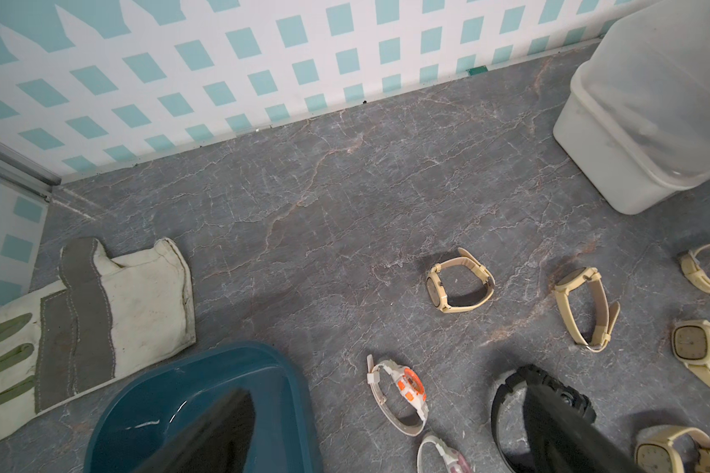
Query: If the gripper and the work glove @ [83, 316] were listed in the camera's left-to-right order, would the work glove @ [83, 316] come last?
Result: no
Query: Of right or left, which half of the picture contains the part of the teal-blue storage box @ [149, 407]?
Result: left
Query: To drag the work glove @ [83, 316] toward the middle of the image, which side of it do you hold, left or right?
Result: right
